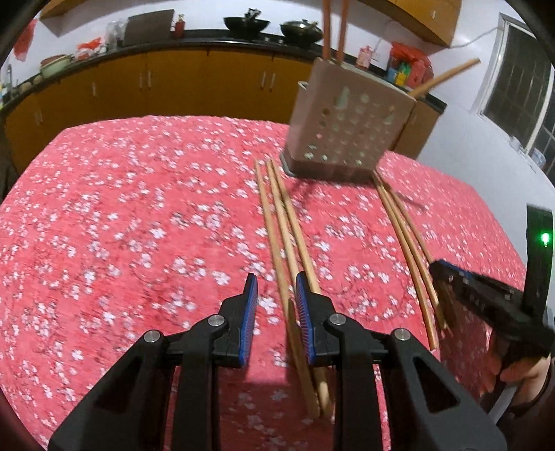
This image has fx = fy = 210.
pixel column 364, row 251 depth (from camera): 8 in
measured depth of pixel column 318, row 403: 4 in
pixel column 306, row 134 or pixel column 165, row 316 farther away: pixel column 306, row 134
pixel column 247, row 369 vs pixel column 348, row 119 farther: pixel column 348, row 119
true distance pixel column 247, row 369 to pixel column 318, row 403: 2 in
